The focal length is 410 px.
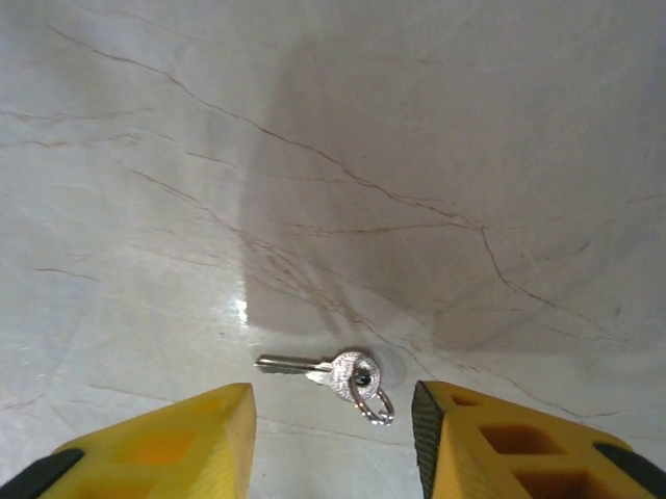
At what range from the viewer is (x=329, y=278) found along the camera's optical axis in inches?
4.07

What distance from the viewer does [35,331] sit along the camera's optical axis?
119 mm

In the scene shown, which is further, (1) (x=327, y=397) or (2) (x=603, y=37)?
(1) (x=327, y=397)

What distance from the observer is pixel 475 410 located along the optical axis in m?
0.074

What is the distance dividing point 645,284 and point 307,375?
8.7cm

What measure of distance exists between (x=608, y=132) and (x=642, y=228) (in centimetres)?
2.4

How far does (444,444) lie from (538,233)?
5.3cm

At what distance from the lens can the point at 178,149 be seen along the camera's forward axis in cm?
9.5

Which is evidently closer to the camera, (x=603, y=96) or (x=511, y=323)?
(x=603, y=96)

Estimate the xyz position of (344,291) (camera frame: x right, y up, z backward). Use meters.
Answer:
(0.004, -0.010, -0.104)

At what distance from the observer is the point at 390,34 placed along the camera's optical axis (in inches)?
3.23

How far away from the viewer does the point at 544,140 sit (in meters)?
0.086

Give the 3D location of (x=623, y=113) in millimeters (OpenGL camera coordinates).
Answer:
(61, 28, -83)

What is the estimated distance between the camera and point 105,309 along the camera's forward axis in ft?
0.374

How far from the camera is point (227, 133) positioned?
0.093 metres

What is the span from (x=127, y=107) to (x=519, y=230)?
9.4 centimetres

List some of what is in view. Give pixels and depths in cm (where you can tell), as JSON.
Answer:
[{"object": "little ring", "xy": [377, 403]}, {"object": "key", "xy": [328, 370], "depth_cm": 11.3}]
